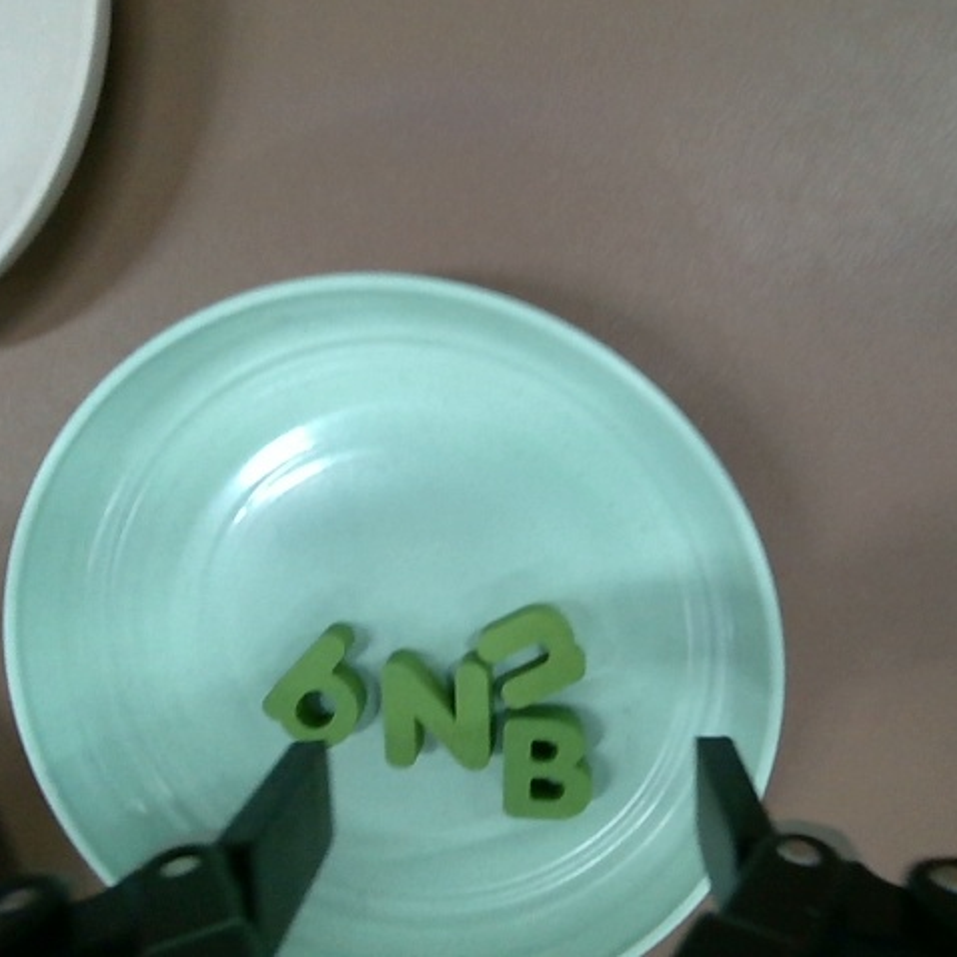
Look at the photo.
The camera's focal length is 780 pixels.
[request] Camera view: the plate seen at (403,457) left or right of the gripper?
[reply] Left
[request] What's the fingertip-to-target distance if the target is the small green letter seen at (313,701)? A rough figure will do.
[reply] Around 8cm
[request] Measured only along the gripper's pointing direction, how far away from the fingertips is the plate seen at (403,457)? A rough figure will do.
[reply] Around 5cm
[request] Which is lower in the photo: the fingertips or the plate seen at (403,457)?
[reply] The fingertips
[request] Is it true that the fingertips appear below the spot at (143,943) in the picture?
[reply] No
